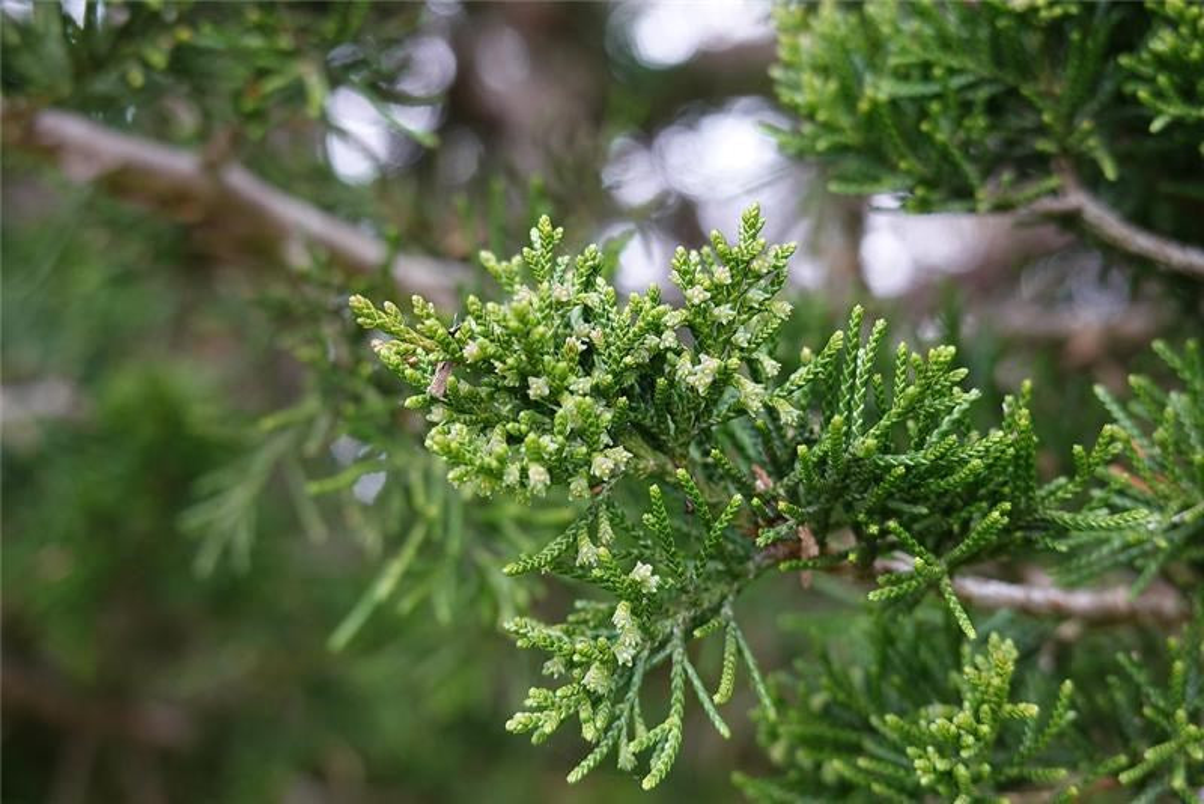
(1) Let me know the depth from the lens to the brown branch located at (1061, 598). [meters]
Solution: The depth is 0.189 m.
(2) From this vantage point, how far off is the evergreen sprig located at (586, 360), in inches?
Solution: Roughly 6.1 in from the viewpoint.
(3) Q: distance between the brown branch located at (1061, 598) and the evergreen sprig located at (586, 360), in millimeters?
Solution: Looks like 70 mm.
